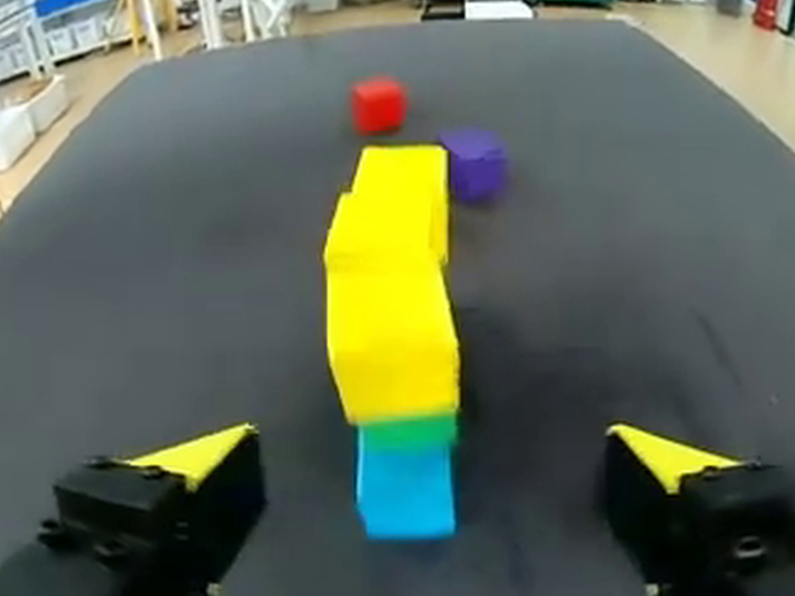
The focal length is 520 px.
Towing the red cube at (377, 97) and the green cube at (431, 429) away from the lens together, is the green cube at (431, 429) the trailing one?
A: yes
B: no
A: yes
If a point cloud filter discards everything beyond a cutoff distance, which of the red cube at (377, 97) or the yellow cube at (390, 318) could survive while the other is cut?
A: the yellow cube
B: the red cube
A: the yellow cube
